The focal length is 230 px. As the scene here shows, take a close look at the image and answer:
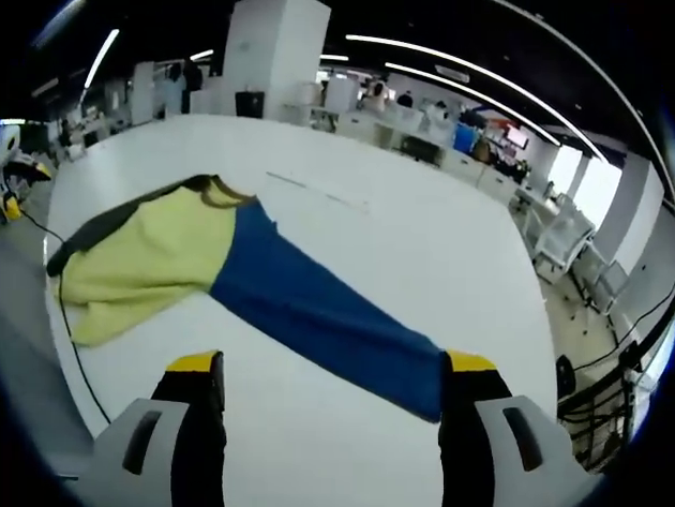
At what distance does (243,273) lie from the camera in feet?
0.87

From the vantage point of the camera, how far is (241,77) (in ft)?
7.16

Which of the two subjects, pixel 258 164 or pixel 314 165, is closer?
pixel 258 164

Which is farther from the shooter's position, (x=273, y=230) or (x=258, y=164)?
(x=258, y=164)

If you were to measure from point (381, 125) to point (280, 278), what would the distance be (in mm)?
2504

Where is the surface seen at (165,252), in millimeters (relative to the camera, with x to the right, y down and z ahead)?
(-249, -2, 262)

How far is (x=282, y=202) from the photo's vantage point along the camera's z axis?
1.399 ft

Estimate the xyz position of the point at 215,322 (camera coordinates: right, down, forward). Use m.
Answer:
(-0.133, 0.075, 0.215)

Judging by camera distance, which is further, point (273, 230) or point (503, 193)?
point (503, 193)

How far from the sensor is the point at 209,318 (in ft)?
0.71

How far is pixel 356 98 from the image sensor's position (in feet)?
7.00

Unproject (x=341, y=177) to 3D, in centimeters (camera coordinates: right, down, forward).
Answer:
(1.0, -20.0, 57.5)

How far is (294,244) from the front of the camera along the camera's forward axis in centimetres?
33.3

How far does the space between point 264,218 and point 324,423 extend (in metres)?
0.32

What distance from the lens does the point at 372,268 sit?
33.0cm

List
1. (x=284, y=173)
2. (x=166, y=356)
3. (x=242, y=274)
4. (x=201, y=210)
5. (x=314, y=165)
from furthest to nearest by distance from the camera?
1. (x=314, y=165)
2. (x=284, y=173)
3. (x=201, y=210)
4. (x=242, y=274)
5. (x=166, y=356)

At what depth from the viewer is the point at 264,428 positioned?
5.77 inches

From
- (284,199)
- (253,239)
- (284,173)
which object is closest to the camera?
(253,239)

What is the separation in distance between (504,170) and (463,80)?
463.6 centimetres

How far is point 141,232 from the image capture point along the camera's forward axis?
26.7 centimetres

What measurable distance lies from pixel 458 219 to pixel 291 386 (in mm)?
548

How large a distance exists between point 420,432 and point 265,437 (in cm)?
14.7

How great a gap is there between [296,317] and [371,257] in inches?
6.29
